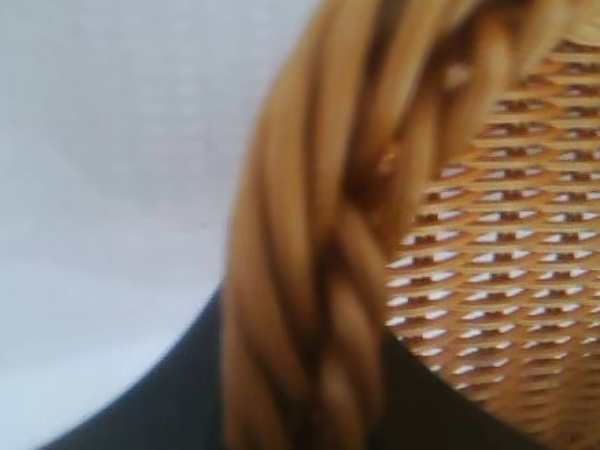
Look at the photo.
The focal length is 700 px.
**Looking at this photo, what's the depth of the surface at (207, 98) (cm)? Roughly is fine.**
The surface at (207, 98) sits about 22 centimetres away.

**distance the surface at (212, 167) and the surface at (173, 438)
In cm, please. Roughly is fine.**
Roughly 16 centimetres in a straight line.

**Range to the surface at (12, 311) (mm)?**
About 213 millimetres.

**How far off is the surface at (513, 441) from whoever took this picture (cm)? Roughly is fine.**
7 centimetres.

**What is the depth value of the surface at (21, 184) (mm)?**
The camera is 204 millimetres from the surface at (21, 184).

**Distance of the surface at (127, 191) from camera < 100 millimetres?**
No.

